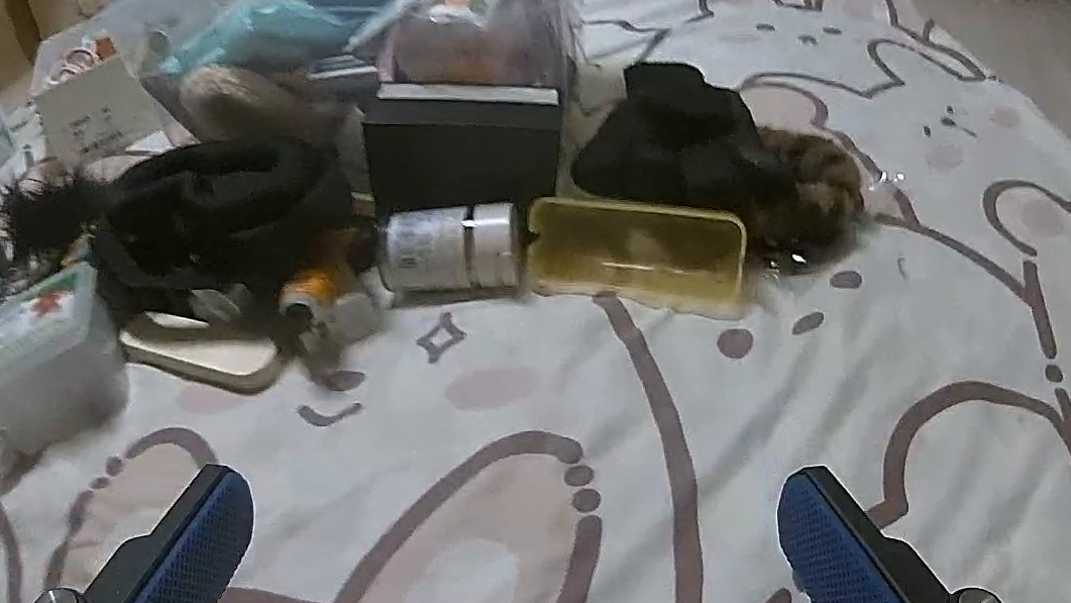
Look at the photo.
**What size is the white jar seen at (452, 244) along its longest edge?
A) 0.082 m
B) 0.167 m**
A)

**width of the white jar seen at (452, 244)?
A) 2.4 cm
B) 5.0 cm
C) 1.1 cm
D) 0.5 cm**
B)

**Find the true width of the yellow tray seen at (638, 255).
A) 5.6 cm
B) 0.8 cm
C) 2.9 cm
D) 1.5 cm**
A)

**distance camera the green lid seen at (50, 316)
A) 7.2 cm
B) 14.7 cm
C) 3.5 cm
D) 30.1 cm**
D)

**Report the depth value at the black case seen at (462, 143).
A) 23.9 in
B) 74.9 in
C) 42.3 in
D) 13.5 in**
D)

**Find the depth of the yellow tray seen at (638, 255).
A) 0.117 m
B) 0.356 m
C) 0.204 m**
B)

